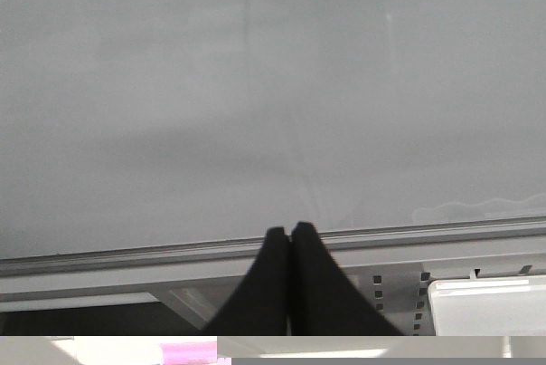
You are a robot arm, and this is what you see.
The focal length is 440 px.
[request] Say the move that gets the fingers lined up with the whiteboard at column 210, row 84. In millimeters, please.
[reply] 39 to the left / 20 up
[request] What is the depth value of the whiteboard (millimeters)? Just the number.
[reply] 212
